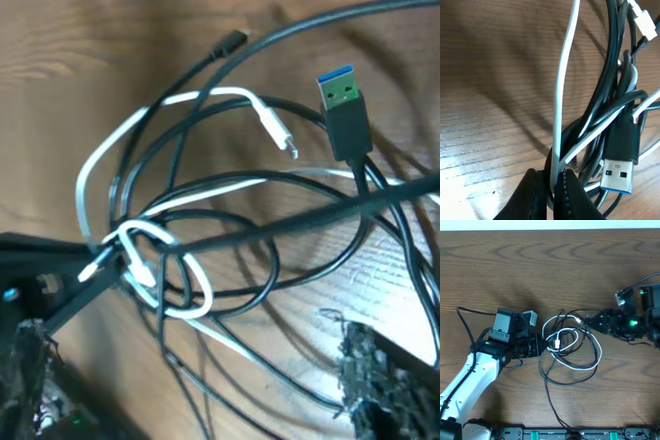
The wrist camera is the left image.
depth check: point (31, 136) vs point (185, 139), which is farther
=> point (31, 136)
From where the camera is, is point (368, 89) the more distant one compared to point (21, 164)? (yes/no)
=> no
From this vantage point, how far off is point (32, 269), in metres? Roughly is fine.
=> 0.22 metres
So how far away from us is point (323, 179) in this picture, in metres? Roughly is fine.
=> 0.23 metres
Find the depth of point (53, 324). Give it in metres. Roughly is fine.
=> 0.23 metres
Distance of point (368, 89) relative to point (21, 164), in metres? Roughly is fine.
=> 0.51 metres
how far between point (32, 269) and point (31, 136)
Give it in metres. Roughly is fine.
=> 0.36 metres
